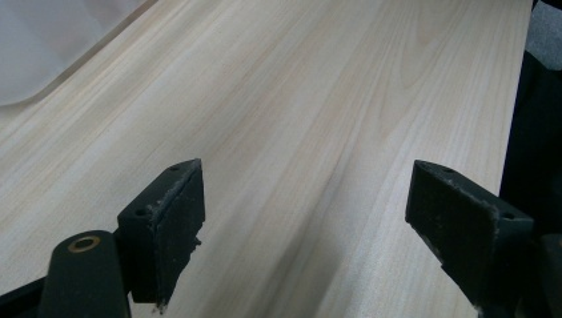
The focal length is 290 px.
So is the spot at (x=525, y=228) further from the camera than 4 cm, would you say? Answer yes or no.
Yes
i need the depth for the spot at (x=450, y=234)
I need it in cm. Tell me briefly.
About 7.7 cm from the camera.
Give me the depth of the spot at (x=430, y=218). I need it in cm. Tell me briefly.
8.5 cm.
